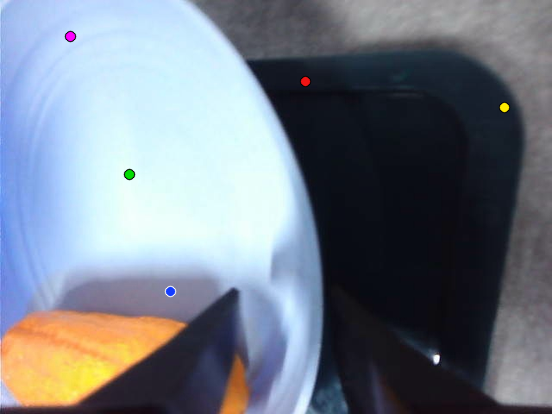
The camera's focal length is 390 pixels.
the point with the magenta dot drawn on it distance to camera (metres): 0.137
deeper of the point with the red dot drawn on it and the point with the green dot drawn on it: point with the green dot drawn on it
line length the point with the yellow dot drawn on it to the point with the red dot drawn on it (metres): 0.056
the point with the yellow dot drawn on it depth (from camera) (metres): 0.098
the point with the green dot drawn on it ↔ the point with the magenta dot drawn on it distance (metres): 0.051
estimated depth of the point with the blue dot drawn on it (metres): 0.146
